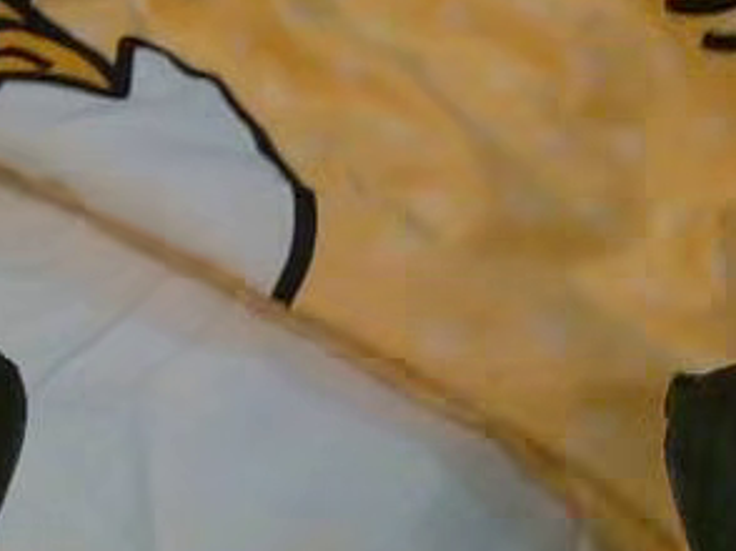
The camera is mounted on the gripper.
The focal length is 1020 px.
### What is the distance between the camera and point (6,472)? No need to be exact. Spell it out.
Ten centimetres

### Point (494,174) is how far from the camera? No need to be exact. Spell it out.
Thirty-one centimetres

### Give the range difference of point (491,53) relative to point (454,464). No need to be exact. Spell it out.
Five centimetres

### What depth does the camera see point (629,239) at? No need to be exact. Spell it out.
Thirty-one centimetres

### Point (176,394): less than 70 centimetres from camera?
Yes

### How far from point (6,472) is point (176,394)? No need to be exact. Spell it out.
Nineteen centimetres

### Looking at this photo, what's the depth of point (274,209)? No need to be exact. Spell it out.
Twenty-nine centimetres

